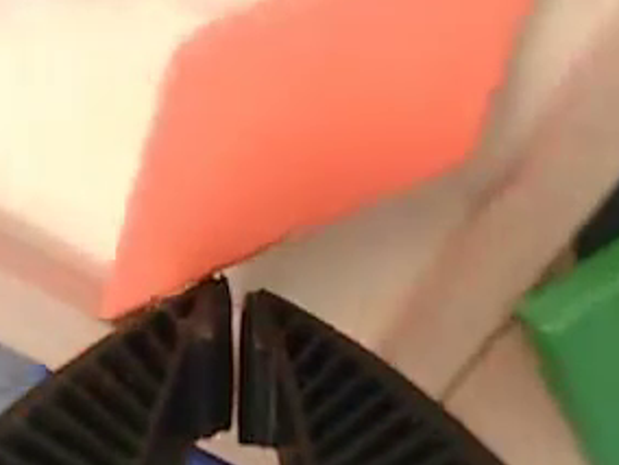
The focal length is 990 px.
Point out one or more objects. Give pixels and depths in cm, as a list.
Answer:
- orange parallelogram [345,79]: 11.3 cm

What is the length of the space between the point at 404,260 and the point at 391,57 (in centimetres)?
2.8

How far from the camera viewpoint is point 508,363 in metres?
0.130

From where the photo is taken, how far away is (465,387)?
13.1 centimetres

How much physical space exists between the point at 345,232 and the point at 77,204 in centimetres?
3.4

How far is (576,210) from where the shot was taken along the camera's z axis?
0.122 m

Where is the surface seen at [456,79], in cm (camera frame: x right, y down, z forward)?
(1.7, -1.8, 11.4)

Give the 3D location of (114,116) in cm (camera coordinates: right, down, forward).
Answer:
(-2.4, -1.4, 12.0)

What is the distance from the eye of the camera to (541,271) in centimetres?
12.6

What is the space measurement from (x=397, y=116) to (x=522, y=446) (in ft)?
0.162

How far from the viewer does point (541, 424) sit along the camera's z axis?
0.134 m

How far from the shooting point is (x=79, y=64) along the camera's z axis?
11.7 centimetres

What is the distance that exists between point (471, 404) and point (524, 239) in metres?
0.024

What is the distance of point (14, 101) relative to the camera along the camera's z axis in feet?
0.390

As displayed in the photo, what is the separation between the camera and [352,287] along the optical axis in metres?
0.128
